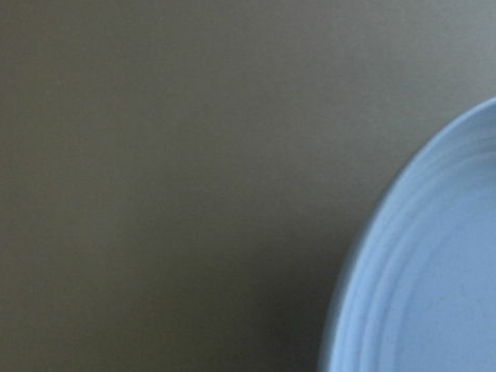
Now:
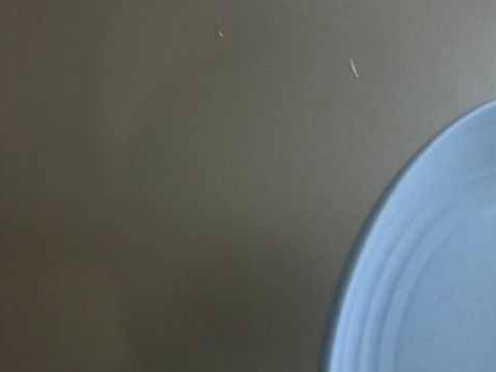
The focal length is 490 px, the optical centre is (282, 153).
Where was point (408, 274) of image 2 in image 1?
moved
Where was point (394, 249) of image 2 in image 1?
moved
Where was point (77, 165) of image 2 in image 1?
hidden
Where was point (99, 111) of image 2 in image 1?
hidden
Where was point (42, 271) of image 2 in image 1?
hidden
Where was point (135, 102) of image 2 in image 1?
hidden
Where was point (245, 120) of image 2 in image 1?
out of view
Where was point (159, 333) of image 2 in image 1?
out of view
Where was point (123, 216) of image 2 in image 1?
hidden
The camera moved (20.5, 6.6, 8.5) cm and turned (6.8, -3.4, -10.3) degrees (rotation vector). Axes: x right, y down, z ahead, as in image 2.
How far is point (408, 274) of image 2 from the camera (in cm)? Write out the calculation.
Match in image 1: it moved, so can't triangulate
Depth by eye ≈ 17.4 cm
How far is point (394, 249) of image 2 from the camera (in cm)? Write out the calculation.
Match in image 1: it moved, so can't triangulate
Depth by eye ≈ 17.0 cm
